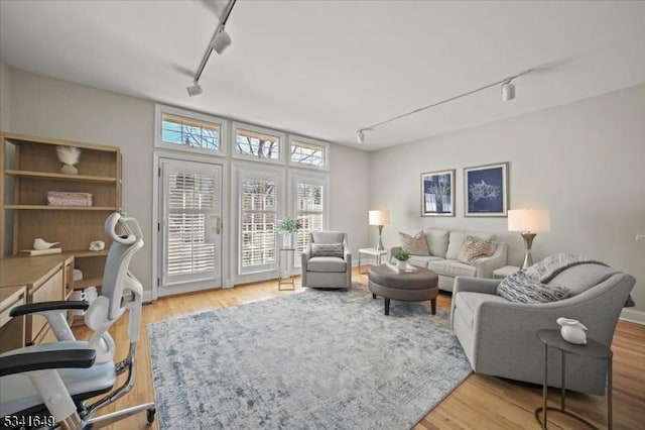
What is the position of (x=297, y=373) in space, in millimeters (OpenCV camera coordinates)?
(-189, 1217, 1970)

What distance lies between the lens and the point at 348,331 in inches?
105

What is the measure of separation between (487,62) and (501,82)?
550 mm

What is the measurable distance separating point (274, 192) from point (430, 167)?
3.10 meters

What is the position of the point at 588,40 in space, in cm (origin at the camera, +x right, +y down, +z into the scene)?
(233, -153, 226)

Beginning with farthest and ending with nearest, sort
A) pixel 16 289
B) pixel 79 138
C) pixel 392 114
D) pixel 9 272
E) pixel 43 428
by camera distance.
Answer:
pixel 392 114 → pixel 79 138 → pixel 9 272 → pixel 16 289 → pixel 43 428

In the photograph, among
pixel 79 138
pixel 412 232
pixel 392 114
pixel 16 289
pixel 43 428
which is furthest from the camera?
pixel 412 232

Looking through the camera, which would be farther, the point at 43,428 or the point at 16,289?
the point at 16,289

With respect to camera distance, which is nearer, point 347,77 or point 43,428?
point 43,428

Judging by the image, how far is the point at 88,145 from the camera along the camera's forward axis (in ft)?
9.18

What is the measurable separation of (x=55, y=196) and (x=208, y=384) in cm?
265

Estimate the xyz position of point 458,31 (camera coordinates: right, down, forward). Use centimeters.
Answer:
(115, -155, 218)

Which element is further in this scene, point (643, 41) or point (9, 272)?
point (643, 41)

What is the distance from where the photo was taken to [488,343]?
188 centimetres

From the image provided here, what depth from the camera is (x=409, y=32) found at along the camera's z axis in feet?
7.22

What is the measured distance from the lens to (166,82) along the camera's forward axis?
9.98ft

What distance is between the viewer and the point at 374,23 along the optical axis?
6.91ft

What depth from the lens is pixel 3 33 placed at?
2244 mm

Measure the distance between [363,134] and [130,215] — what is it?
3.86 metres

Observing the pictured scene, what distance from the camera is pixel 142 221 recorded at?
138 inches

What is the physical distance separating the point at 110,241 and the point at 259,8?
10.5ft

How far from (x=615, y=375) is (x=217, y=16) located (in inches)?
165

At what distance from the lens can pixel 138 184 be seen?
11.4 feet
